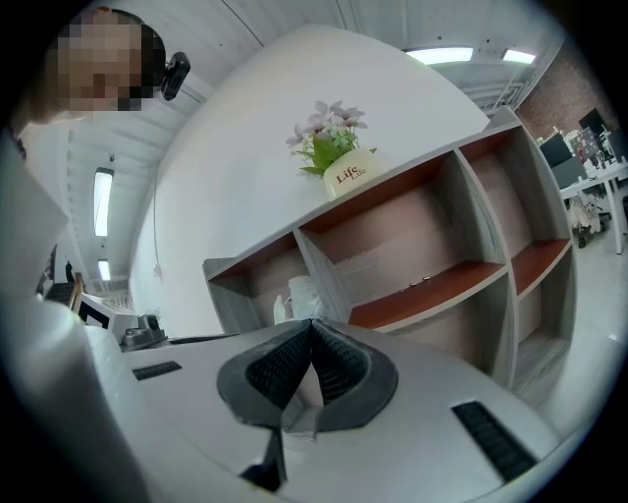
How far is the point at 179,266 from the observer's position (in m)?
0.683

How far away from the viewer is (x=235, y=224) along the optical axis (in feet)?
1.589

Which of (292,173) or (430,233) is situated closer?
(430,233)

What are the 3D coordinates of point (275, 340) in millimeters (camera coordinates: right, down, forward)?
(-22, 51, 74)

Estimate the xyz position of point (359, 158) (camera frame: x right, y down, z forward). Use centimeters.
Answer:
(7.7, -15.7, 22.7)

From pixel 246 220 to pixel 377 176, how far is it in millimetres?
412

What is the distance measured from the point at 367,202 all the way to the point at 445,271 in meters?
0.236

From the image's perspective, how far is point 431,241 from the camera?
28.5 cm

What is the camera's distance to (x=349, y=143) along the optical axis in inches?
9.51

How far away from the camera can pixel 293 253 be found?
40.4 cm

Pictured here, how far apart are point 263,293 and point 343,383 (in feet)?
1.371

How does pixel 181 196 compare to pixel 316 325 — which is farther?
pixel 181 196

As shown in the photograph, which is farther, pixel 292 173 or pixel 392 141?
pixel 292 173

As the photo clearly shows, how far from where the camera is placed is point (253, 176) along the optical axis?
1.501ft

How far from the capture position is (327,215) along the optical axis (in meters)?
0.260

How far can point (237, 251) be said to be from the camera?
0.477m

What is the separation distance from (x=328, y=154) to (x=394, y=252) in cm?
25.2

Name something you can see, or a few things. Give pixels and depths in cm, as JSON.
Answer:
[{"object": "tissue pack", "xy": [300, 294], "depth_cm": 31.5}]
